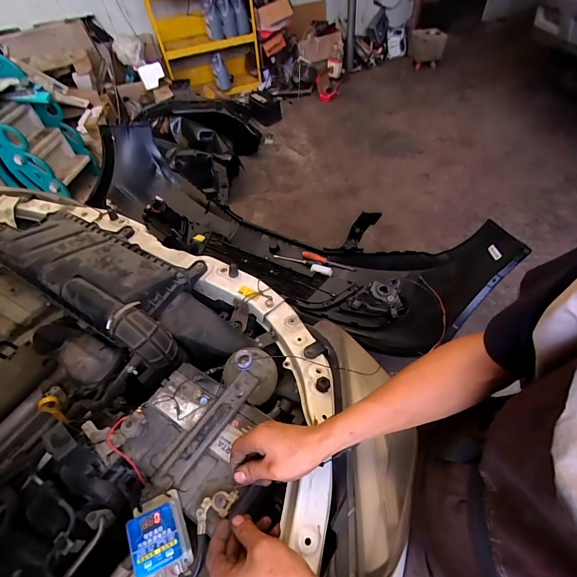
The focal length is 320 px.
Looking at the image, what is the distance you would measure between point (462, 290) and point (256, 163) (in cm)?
207.6

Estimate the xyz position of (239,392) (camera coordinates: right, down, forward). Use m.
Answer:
(-0.081, 0.173, 0.534)

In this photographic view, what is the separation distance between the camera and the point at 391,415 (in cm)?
39.2

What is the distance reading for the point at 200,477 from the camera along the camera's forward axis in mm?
467

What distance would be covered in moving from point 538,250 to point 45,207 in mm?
2308

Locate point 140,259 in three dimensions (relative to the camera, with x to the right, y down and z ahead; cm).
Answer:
(-33.8, -6.5, 75.6)

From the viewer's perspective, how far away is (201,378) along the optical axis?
0.556 meters

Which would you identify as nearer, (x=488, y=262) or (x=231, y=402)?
(x=231, y=402)

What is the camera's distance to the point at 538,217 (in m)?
1.927

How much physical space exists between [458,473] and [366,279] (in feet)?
3.524

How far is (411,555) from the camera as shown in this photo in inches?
16.54

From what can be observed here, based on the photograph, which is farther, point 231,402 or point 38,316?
point 38,316

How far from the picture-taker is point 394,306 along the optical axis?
1.221m

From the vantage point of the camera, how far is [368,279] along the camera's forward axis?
4.558 feet

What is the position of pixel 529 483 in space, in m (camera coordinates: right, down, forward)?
(0.173, 0.140, 0.225)

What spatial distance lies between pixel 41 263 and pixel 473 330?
6.240 feet

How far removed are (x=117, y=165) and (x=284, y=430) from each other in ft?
5.548

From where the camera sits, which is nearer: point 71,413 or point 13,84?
point 71,413

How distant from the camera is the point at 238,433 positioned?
0.500 metres

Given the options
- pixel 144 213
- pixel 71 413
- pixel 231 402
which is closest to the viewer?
pixel 231 402

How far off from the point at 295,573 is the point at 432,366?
264 millimetres

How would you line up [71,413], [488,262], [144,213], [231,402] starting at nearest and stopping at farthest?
[231,402] < [71,413] < [488,262] < [144,213]

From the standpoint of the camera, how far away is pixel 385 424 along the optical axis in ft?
1.293
